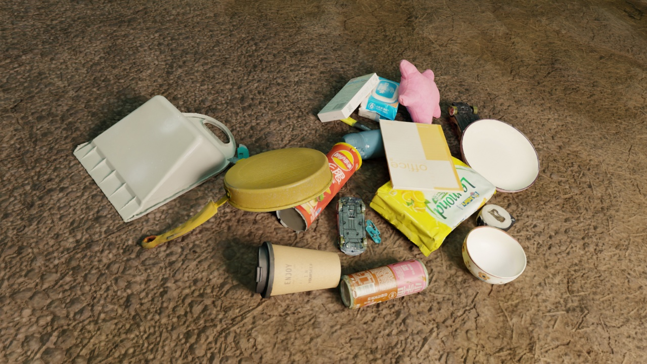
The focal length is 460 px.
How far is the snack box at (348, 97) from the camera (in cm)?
110.2
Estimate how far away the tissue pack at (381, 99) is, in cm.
114.3
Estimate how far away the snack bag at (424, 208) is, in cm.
94.0
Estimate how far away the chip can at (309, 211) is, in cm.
91.5
